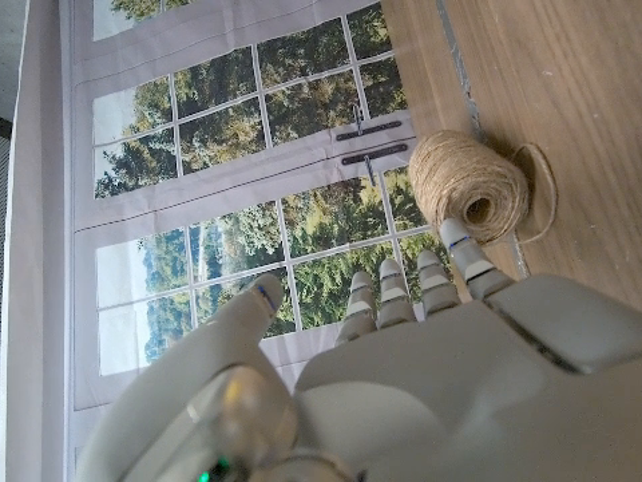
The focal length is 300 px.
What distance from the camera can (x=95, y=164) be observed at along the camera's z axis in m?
0.70

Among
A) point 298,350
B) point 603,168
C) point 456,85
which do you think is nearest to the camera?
point 603,168

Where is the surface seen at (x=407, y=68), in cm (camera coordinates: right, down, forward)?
(14.8, -26.8, 50.5)

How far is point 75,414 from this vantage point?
588 millimetres

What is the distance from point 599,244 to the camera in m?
0.15

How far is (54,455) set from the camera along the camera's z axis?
1.918 feet

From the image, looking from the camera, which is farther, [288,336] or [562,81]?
[288,336]

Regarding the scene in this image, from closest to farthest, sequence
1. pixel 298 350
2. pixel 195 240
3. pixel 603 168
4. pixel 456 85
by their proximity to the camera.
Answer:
pixel 603 168 < pixel 456 85 < pixel 298 350 < pixel 195 240

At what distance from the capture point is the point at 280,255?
56.6 centimetres

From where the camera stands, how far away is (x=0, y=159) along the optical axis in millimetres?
1305

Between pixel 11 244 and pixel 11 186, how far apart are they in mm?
124

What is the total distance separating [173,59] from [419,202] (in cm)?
71.4

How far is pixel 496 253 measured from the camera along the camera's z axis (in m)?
0.29

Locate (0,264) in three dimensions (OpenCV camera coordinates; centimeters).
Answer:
(-119.6, 8.3, 119.8)

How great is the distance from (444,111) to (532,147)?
0.19 m

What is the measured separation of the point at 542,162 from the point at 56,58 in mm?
1064

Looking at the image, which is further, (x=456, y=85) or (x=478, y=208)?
(x=456, y=85)

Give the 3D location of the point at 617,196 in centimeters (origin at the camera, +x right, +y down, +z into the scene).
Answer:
(14.2, -2.0, 13.4)

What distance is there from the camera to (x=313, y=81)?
24.30 inches

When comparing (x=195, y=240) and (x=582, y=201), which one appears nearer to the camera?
(x=582, y=201)

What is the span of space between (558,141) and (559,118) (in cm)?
1.2

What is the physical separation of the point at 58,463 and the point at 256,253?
513mm

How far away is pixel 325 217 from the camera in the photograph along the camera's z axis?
559 millimetres
